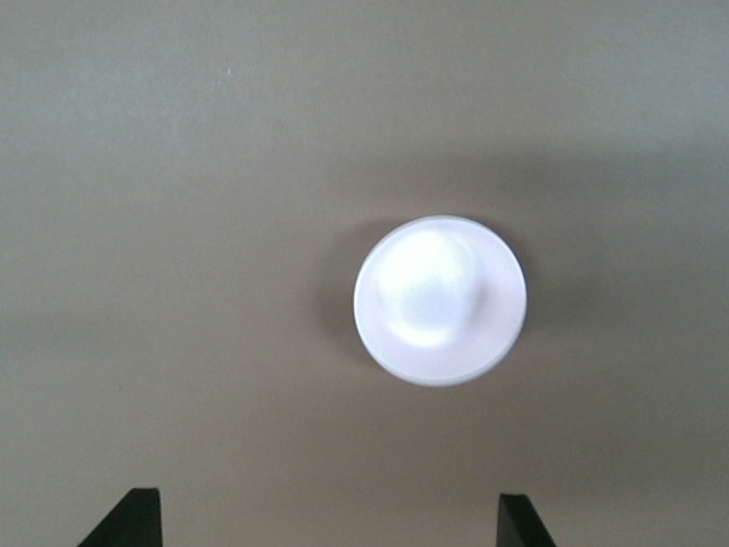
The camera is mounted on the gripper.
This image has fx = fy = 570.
Taking 30 cm as the threshold, is the point at 257,463 beyond it from the camera?

yes

How long would a straight line from the point at 185,211 to the point at 257,463 be, in centimetres? Round it.

21

Tell me the distance from the viewpoint to the point at 188,230. I need it in centimetres. Round it.

42

Which of these two is further from the camera: the point at 232,528, the point at 140,137?

point at 232,528

